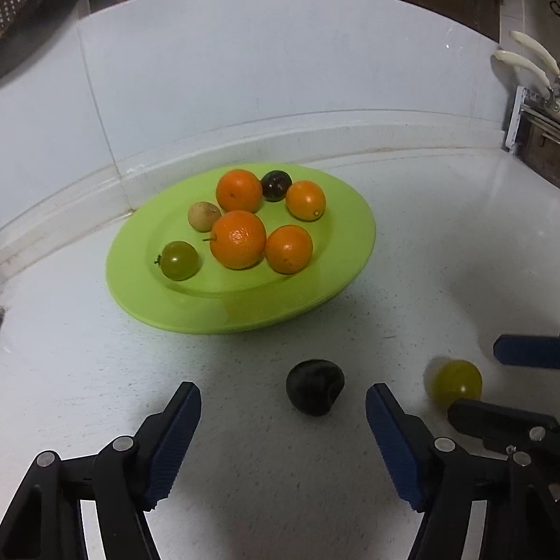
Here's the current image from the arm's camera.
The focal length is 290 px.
### If this shot were printed on clear film and looked at from the back, would the green fruit at [179, 258] appear on the left or right of the dark fruit at [315, 382]?
right

### Trimming the image upward from its lower edge, which of the green fruit at [179, 258] or the dark fruit at [315, 382] is the first to be trimmed off?
the dark fruit

### If a pointer landed on the dark fruit at [315, 382] when it was meant for the green fruit at [179, 258], which direction would correct it, right or left?
left

